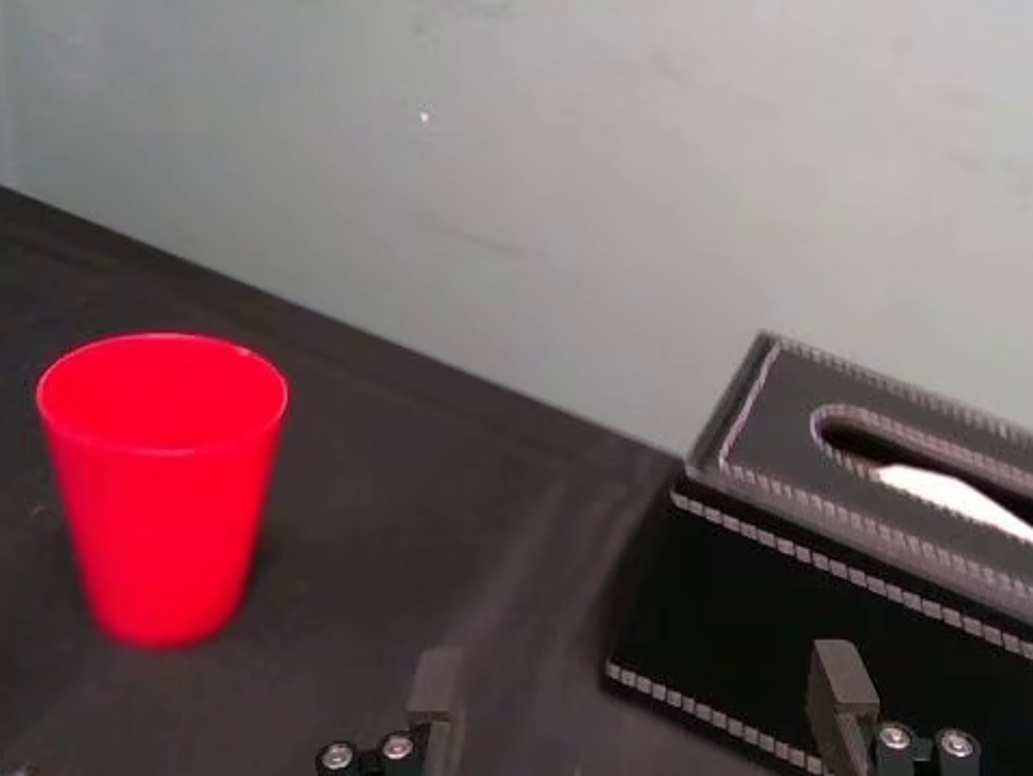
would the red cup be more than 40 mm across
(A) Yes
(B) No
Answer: A
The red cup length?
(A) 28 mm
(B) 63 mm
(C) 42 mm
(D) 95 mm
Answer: D
